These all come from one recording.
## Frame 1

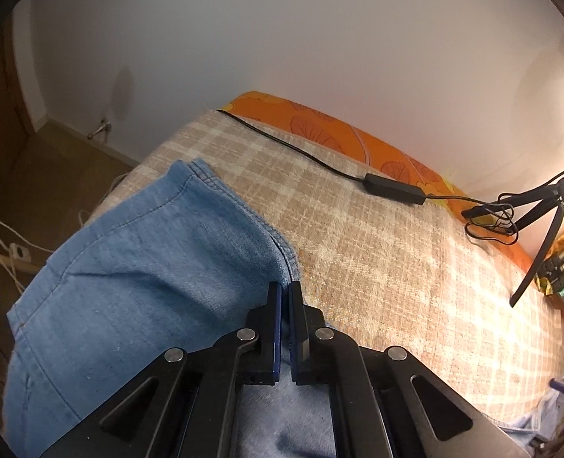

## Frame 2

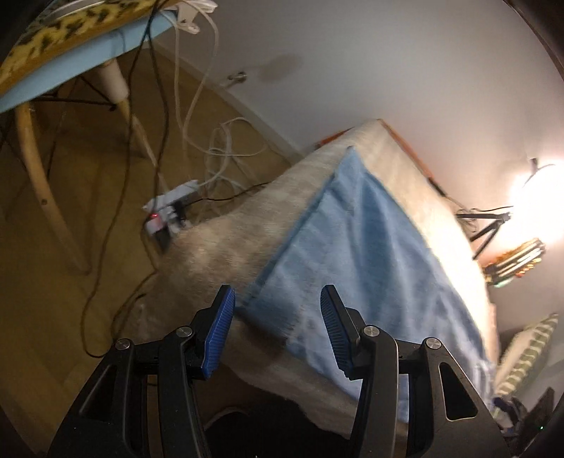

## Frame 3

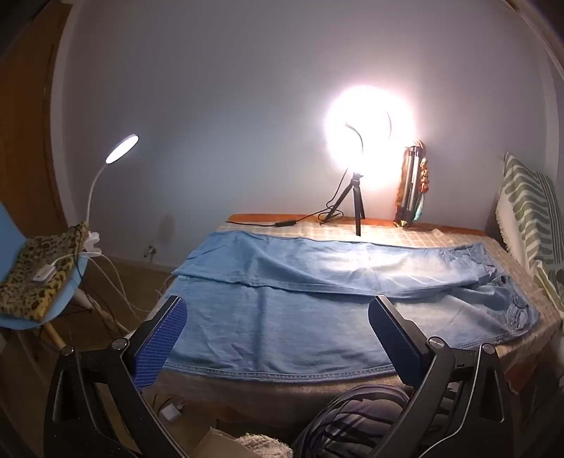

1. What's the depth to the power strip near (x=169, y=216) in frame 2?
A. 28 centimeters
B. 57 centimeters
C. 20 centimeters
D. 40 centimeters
D. 40 centimeters
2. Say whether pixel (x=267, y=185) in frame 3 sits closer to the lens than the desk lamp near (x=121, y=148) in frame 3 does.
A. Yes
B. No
B. No
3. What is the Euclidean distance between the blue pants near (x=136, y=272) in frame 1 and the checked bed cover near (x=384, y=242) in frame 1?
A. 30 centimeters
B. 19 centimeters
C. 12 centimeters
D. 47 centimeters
B. 19 centimeters
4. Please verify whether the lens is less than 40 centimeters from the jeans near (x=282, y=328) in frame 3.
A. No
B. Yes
B. Yes
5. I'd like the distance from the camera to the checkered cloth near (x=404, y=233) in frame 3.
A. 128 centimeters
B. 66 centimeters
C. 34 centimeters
B. 66 centimeters
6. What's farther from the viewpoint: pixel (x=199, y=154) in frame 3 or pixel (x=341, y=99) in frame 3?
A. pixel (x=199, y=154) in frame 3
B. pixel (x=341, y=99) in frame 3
A. pixel (x=199, y=154) in frame 3
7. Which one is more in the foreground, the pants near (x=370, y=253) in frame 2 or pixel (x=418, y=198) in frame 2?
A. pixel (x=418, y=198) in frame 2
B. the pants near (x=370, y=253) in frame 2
B. the pants near (x=370, y=253) in frame 2
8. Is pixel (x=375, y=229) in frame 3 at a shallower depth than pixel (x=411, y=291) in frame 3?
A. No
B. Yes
A. No
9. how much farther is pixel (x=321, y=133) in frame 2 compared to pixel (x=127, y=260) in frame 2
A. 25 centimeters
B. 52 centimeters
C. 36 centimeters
A. 25 centimeters
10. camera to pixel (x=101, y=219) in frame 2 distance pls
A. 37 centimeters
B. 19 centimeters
A. 37 centimeters
